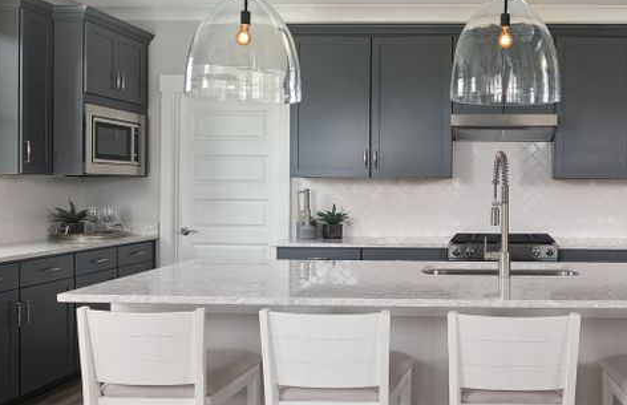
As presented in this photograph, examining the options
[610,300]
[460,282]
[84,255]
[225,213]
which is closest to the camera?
[610,300]

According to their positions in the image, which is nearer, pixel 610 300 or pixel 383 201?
pixel 610 300

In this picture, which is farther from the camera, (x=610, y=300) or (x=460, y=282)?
(x=460, y=282)

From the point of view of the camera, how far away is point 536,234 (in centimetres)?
526

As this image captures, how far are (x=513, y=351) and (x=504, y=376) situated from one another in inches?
3.3

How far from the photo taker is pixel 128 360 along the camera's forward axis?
2363mm

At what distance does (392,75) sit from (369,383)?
332 cm

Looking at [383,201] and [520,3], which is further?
[383,201]

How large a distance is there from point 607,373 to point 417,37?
3257 mm

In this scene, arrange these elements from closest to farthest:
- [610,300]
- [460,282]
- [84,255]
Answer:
1. [610,300]
2. [460,282]
3. [84,255]

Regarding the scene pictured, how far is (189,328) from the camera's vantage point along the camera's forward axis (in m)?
2.33

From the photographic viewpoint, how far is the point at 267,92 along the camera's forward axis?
2668 mm

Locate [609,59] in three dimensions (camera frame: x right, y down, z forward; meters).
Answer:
(2.06, -1.00, 5.02)

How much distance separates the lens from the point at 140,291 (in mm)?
2591

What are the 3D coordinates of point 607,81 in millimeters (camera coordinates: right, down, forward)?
(2055, -847, 5013)

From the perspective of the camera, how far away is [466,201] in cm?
549

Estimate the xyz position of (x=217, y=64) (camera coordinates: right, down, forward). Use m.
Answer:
(-0.32, -0.47, 2.57)

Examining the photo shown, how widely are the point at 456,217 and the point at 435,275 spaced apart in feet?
8.43

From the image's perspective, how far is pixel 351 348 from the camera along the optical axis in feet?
7.42

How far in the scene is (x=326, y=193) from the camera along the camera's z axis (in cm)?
566

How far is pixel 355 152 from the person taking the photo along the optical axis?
5.29 metres

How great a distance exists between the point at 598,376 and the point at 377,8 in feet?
11.3

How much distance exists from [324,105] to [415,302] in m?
3.16
